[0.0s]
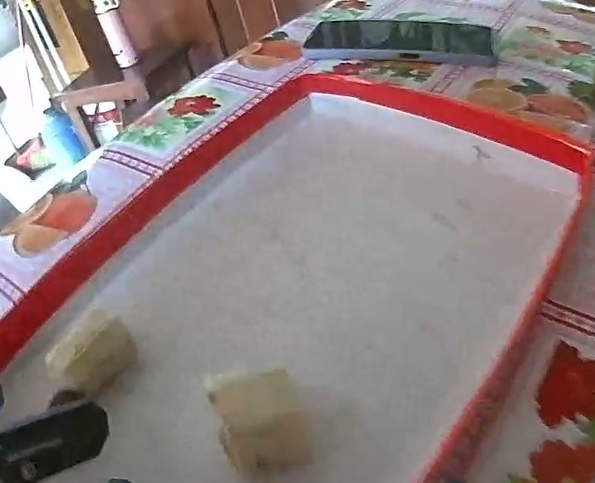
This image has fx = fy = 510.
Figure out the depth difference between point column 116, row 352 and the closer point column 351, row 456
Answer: Taking point column 351, row 456 as the reference, point column 116, row 352 is farther away by 3.8 cm.
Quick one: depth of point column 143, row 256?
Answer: The camera's distance to point column 143, row 256 comes out to 27.5 cm.
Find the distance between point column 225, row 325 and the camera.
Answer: Judging by eye, point column 225, row 325 is 22.8 cm from the camera.
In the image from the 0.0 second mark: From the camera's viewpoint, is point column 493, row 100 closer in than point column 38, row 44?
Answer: yes
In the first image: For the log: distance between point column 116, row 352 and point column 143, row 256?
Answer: Point column 116, row 352 and point column 143, row 256 are 7.6 cm apart.
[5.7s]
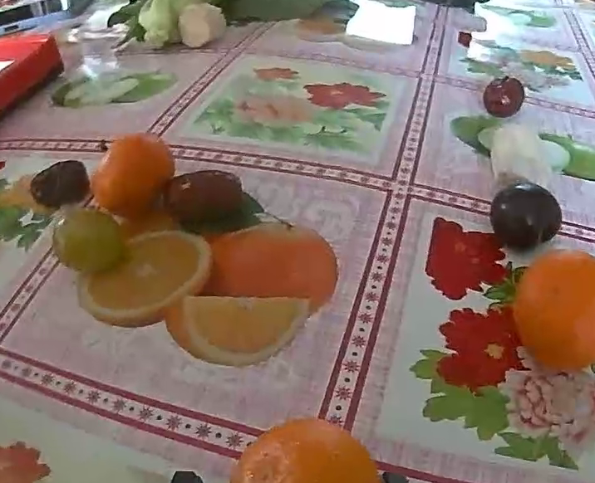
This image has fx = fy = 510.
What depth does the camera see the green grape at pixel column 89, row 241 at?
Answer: The picture puts the green grape at pixel column 89, row 241 at a depth of 16.9 cm.
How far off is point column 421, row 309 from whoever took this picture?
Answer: From where the picture was taken, point column 421, row 309 is about 16.2 cm away.
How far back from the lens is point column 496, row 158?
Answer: The distance from the camera to point column 496, row 158 is 20.7 cm.
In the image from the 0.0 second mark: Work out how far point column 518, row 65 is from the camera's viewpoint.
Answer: Looking through the camera, point column 518, row 65 is about 38.1 cm away.
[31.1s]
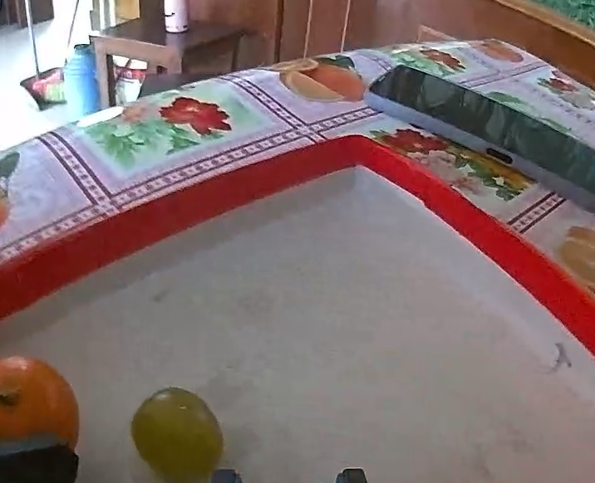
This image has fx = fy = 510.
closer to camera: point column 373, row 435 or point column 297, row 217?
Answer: Comparing how far point column 373, row 435 and point column 297, row 217 are from the camera, the nearer is point column 373, row 435.
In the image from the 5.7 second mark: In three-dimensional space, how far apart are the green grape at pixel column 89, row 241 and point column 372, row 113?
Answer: distance from the green grape at pixel column 89, row 241 to point column 372, row 113 is roughly 15.5 cm
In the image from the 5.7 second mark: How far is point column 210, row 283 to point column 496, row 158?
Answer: The straight-line distance between point column 210, row 283 and point column 496, row 158 is 13.0 cm.
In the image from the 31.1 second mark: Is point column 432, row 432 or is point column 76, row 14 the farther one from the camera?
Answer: Comparing point column 432, row 432 with point column 76, row 14, the object at greater depth is point column 76, row 14.
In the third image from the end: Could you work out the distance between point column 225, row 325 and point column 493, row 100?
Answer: The straight-line distance between point column 225, row 325 and point column 493, row 100 is 25.3 cm.
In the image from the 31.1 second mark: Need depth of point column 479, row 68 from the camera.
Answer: Seen from the camera, point column 479, row 68 lies at a depth of 42.1 cm.
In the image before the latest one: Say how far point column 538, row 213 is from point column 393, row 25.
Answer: A straight line from point column 538, row 213 to point column 393, row 25 would be 24.9 cm long.
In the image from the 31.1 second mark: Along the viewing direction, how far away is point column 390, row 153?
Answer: The scene depth at point column 390, row 153 is 22.2 cm.
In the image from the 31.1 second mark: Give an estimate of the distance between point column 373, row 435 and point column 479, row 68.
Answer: The direct distance between point column 373, row 435 and point column 479, row 68 works out to 37.7 cm.
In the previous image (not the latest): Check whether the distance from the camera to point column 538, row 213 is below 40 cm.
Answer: yes
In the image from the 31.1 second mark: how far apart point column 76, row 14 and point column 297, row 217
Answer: From point column 76, row 14 to point column 297, row 217 it is 218.6 cm.
